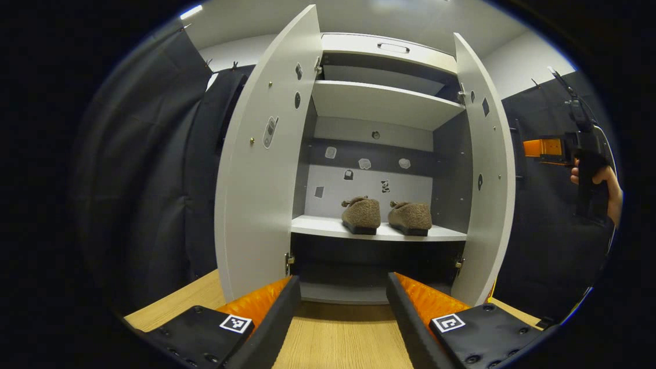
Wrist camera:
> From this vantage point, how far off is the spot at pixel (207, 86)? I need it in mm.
849 mm.
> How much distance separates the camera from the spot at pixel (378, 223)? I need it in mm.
It's about 422 mm away.
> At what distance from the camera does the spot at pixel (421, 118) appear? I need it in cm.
That's 62.4 cm.
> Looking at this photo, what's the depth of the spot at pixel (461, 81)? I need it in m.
About 0.433 m from the camera.
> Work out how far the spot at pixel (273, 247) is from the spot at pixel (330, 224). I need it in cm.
Approximately 23.3 cm.
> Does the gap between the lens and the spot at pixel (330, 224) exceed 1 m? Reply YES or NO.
NO
